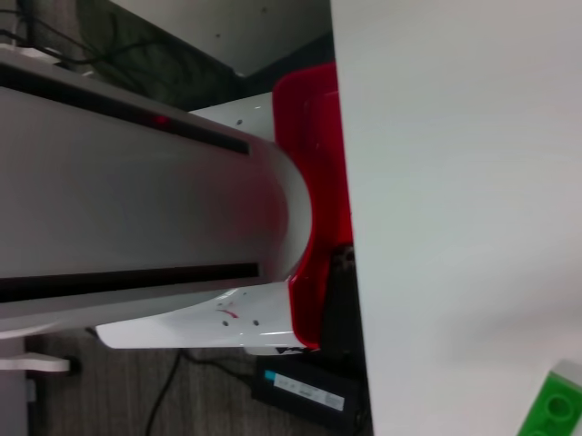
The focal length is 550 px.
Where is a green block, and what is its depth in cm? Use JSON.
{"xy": [555, 413], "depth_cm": 20.8}
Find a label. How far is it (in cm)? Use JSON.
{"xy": [285, 383], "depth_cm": 105.2}
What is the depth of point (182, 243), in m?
0.557
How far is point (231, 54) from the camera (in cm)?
100.8
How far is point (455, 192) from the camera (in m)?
0.233
